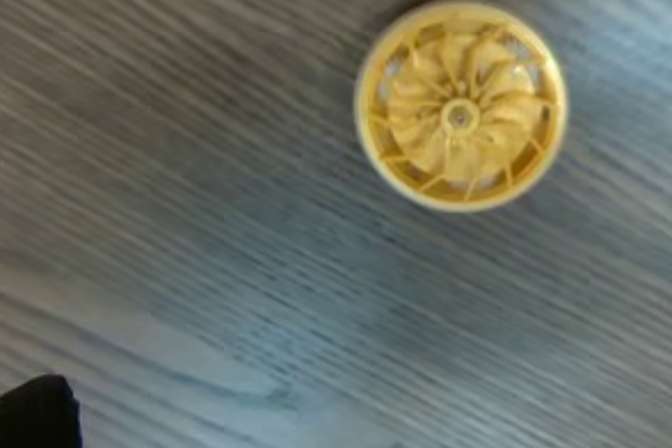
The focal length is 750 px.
### narrower than 5 inches, the rounded yellow toy?
Yes

### I want to know how far the rounded yellow toy is from the camera.
Around 7.0 inches

